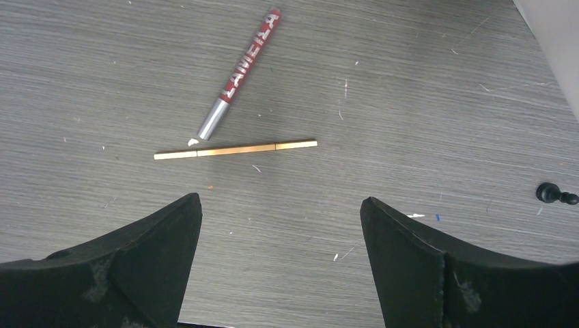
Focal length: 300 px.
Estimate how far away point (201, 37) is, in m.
0.263
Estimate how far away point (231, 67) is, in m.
0.269
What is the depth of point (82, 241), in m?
0.287
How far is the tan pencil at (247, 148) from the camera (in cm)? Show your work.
True span: about 15.3 cm
Opposite edges: (153, 156), (317, 143)
Apparent span = sqrt((317 - 153)^2 + (156 - 143)^2) = 165 px
Depth = focal length * true span / apparent span = 300 * 15.3 / 165 = 27.8 cm
